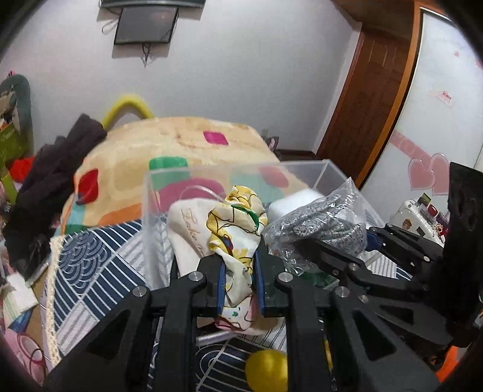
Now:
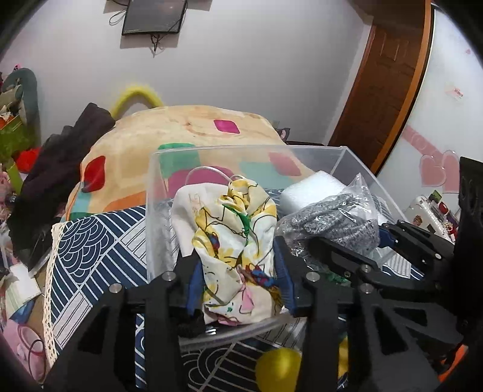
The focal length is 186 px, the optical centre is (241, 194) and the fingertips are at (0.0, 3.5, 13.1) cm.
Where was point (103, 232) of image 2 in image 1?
[100, 246]
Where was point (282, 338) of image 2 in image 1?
[269, 341]
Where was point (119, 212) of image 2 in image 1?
[114, 227]
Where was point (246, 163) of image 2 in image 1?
[236, 176]
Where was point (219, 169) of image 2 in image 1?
[208, 185]
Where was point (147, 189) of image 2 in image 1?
[142, 203]
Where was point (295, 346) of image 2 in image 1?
[282, 348]
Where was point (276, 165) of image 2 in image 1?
[265, 176]
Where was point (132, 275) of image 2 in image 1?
[130, 286]
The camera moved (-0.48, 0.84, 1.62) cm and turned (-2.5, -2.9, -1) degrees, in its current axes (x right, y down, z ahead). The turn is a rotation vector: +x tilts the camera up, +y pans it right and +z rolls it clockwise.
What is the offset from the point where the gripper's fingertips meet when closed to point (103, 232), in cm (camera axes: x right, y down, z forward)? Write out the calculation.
In image 1: (100, 246)
Lens distortion: too large to triangulate
Depth: about 15.7 cm
Right of the camera: about -15.0 cm
Down from the camera: about 4.1 cm
From the fingertips = (right, down, depth) - fingertips = (-15.0, 4.1, 15.7) - (0.0, 3.5, 13.1) = (-15.0, 0.6, 2.6) cm
Between the fingers? no
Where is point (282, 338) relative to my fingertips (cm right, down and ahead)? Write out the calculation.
In image 1: (269, 341)
Lens distortion: too large to triangulate
Depth: about 12.7 cm
Right of the camera: about 3.6 cm
Down from the camera: about 12.9 cm
From the fingertips = (right, down, depth) - fingertips = (3.6, 12.9, 12.7) - (0.0, 3.5, 13.1) = (3.6, 9.4, -0.4) cm
Between the fingers? no
